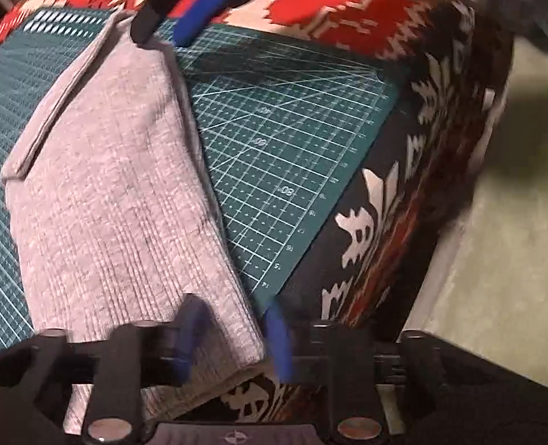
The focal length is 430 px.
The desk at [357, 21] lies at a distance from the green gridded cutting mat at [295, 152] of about 0.122 m.
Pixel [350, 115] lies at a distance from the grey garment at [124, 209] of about 0.128 m.
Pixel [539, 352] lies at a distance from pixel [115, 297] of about 0.201 m.
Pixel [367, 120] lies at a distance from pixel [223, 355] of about 0.142 m.
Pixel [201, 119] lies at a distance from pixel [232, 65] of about 0.049 m.
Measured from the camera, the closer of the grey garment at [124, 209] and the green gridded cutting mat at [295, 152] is the grey garment.
